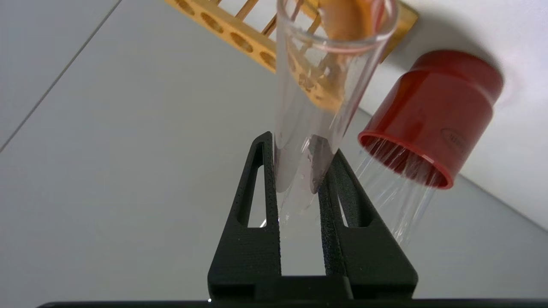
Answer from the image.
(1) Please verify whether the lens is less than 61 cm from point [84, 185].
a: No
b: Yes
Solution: b: Yes
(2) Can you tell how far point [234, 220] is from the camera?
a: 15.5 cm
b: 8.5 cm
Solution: b: 8.5 cm
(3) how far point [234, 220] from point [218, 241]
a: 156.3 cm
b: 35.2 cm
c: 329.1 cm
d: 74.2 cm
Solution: b: 35.2 cm
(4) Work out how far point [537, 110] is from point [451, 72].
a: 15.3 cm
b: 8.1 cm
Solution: b: 8.1 cm
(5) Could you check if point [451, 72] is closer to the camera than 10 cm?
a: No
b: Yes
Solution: a: No
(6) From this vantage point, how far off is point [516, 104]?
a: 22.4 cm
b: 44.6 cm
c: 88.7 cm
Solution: a: 22.4 cm
